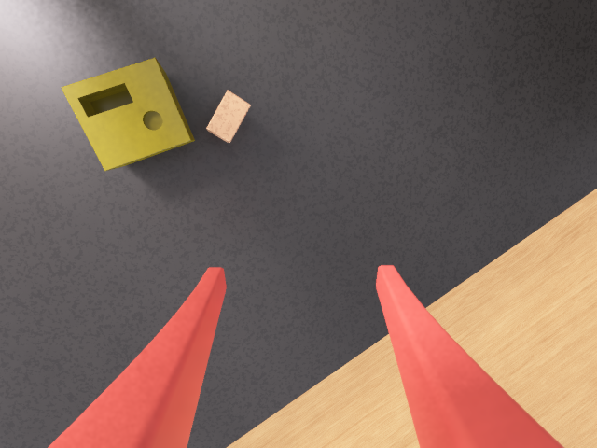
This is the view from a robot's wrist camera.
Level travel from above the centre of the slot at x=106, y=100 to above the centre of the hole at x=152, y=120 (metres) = 0.037
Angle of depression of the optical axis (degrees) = 71
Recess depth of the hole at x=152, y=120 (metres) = 0.006
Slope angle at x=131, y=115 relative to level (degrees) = 0
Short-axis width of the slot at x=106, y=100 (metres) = 0.015
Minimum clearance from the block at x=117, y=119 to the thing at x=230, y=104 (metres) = 0.016
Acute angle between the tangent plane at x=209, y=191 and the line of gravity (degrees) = 90
